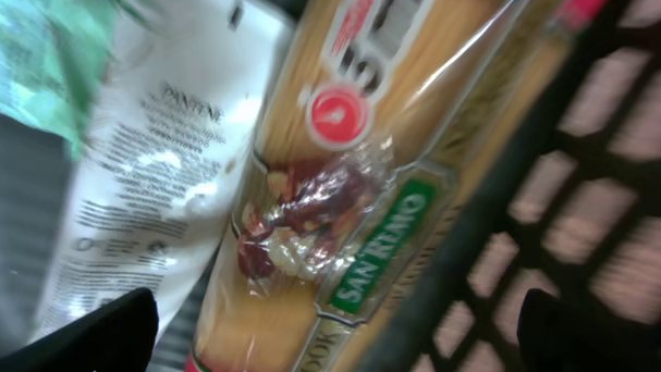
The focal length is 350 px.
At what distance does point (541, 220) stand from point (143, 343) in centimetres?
12.7

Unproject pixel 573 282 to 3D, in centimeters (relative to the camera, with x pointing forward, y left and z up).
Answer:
(10.3, -7.2, -2.9)

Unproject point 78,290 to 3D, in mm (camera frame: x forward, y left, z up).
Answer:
(137, 98, -41)

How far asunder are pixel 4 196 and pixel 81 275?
7.2cm

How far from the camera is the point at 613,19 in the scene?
0.109 metres

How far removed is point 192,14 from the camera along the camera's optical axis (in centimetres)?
10.9

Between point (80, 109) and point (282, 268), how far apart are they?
90 mm

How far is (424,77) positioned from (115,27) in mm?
95

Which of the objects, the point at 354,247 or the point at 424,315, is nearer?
the point at 354,247

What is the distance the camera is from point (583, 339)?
65 mm

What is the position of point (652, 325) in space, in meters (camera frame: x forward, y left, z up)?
(0.082, -0.075, -0.033)

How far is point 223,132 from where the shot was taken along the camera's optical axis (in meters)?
0.122

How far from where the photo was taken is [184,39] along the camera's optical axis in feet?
0.364

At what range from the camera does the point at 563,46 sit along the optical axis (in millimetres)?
99

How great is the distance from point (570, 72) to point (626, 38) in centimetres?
1.8

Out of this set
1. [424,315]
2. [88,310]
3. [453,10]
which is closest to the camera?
[453,10]

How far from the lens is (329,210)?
0.392 ft

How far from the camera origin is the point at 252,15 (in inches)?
4.49

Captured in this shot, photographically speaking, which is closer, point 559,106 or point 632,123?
point 632,123

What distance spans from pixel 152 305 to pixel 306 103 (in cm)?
7.3

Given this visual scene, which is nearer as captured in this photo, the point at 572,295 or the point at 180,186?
the point at 572,295

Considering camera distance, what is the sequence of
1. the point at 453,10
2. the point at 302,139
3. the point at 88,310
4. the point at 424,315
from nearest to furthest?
the point at 453,10 → the point at 302,139 → the point at 88,310 → the point at 424,315

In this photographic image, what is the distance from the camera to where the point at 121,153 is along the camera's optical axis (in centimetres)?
11.8
